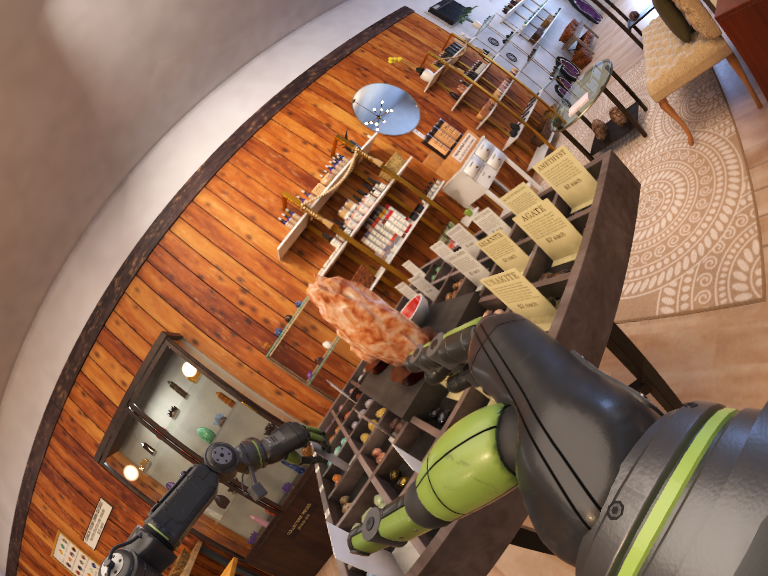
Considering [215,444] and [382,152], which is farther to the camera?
[382,152]

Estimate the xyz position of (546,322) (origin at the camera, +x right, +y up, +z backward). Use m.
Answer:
(0.220, -0.047, -0.415)

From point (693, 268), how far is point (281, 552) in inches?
117.92

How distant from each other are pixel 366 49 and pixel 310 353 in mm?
3379

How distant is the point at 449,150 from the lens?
9.191 feet

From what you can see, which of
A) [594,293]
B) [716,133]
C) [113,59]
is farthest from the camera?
[113,59]

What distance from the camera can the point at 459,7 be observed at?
148.06 inches

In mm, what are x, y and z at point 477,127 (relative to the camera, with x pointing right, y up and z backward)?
(1037, 1779, -3328)

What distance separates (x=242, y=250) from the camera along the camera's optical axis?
2534 millimetres

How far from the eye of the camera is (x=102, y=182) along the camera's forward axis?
206.8cm

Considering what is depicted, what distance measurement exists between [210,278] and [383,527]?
270.2 cm

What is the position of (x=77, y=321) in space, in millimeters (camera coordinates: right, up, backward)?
(-2661, -291, -2040)

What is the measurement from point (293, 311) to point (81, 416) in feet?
7.239

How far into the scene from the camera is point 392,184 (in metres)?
2.736

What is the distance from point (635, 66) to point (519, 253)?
3.713m

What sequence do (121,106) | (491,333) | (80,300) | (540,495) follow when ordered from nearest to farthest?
1. (540,495)
2. (491,333)
3. (121,106)
4. (80,300)

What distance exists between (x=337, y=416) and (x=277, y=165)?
7.954 ft

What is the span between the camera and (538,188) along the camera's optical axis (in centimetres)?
295.5

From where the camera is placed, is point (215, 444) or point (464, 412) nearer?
point (464, 412)

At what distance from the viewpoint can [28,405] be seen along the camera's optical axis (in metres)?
1.715

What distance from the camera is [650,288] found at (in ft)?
3.701

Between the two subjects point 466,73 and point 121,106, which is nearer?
point 121,106

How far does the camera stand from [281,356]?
2.480 m
